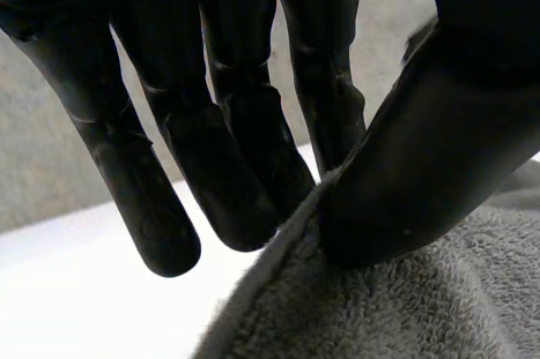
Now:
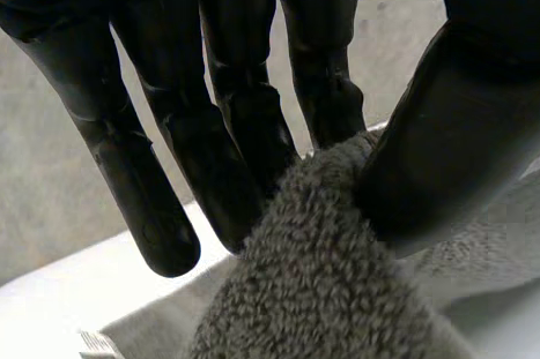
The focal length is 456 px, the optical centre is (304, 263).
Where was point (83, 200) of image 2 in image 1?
out of view
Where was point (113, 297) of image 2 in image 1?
out of view
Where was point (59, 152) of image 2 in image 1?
out of view
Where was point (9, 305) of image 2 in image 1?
out of view
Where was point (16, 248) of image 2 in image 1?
out of view
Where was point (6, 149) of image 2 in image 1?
out of view
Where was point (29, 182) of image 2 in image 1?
out of view
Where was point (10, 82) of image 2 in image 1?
out of view
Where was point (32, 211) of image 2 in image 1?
out of view
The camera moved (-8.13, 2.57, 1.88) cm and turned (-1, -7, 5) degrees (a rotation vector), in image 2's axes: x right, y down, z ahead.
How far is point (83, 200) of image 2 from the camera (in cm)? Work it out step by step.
In image 1: out of view, so can't triangulate
Depth ≈ 63.7 cm
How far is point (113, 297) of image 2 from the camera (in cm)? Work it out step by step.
In image 1: out of view, so can't triangulate
Depth ≈ 47.8 cm
